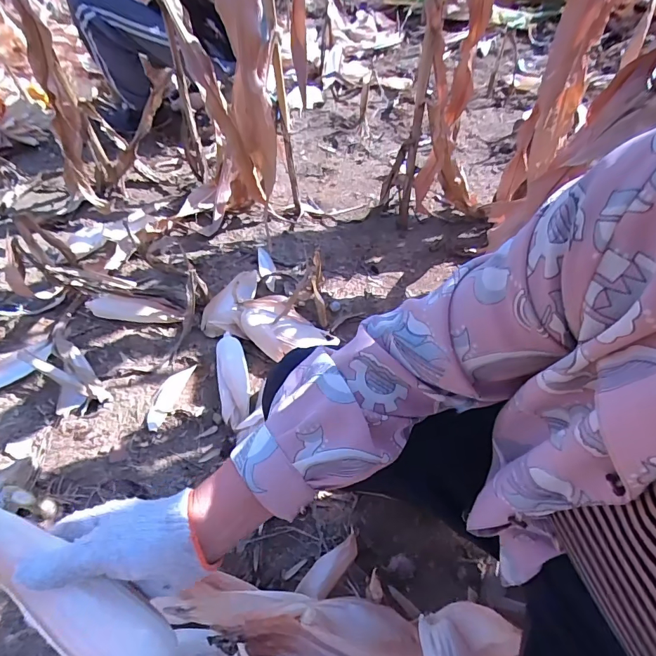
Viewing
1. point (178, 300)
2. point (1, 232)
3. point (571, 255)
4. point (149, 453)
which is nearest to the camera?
point (571, 255)

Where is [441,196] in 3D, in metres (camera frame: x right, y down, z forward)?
(0.360, -0.418, 1.328)

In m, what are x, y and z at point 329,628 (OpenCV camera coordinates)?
(0.002, 0.400, 0.557)

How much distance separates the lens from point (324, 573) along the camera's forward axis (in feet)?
2.092

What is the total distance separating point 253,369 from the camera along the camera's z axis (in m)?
0.913

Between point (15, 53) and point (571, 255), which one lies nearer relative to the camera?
point (571, 255)

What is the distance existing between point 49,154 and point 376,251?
120.0 centimetres

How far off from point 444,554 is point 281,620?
28.0cm

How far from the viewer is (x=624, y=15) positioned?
1.938m

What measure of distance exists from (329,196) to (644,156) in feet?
3.839

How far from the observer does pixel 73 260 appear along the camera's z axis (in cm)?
102.5

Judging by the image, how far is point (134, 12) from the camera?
44.07 inches

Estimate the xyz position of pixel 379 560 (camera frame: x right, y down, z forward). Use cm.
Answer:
(8.4, 37.8, 67.9)

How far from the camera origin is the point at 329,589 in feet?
2.070

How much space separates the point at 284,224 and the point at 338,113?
68.3 centimetres

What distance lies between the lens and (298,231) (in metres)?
1.207

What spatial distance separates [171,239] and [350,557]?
936 millimetres

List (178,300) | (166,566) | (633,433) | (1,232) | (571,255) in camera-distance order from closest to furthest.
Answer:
(633,433)
(571,255)
(166,566)
(178,300)
(1,232)

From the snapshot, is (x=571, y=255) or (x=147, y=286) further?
(x=147, y=286)

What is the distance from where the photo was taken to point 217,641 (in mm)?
556

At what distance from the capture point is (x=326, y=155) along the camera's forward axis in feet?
4.683

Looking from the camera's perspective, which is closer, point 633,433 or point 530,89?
point 633,433

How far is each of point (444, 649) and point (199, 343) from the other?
0.707 metres
